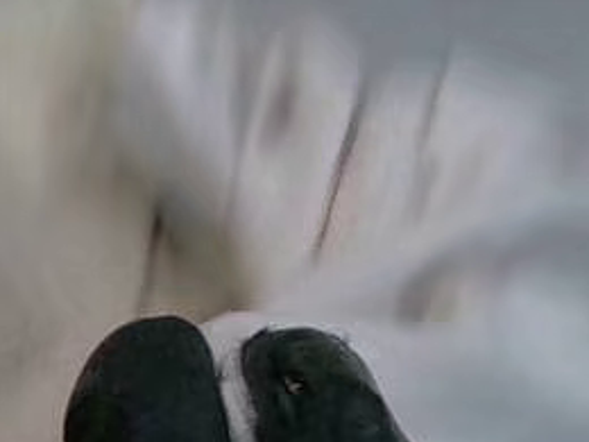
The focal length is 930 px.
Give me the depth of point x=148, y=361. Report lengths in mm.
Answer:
Its depth is about 82 millimeters.
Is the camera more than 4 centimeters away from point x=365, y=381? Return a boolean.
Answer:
True
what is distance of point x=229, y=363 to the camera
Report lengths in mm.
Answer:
Around 90 millimeters.
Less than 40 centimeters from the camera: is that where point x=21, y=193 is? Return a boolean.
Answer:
True
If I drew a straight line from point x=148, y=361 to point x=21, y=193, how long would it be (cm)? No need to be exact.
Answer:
About 16 centimeters apart.
